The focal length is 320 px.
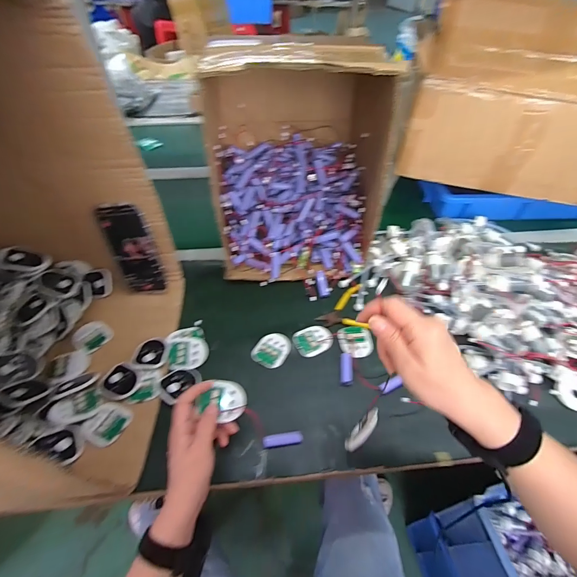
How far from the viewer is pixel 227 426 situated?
1.354ft

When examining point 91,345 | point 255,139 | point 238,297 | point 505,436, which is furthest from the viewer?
point 255,139

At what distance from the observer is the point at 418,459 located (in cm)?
42.8

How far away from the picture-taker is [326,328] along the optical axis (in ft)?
1.83

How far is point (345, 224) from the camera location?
63.9 centimetres

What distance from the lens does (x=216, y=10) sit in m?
2.00

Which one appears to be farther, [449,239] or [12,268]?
[449,239]

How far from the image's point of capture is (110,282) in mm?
593

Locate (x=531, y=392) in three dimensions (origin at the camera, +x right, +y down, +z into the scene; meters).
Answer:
(0.357, 0.153, 0.474)

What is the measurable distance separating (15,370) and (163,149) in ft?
2.65

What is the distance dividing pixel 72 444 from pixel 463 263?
670mm

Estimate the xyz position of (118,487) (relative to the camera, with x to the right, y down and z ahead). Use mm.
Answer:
(-190, 222, 360)

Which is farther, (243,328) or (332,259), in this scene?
(332,259)

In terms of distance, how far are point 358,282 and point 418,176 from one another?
0.28 meters

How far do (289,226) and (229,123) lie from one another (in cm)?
25.7

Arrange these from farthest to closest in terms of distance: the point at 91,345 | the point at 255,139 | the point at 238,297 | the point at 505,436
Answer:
the point at 255,139 → the point at 238,297 → the point at 91,345 → the point at 505,436

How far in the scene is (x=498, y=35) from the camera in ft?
1.80

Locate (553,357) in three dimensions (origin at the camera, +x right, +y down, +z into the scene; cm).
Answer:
(40.0, 10.4, 48.7)

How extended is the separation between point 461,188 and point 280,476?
2.168 ft

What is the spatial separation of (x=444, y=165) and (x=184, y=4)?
2.16 m

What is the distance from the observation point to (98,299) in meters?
0.58

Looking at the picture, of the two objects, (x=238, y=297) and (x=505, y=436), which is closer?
(x=505, y=436)

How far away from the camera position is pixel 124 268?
0.57 meters
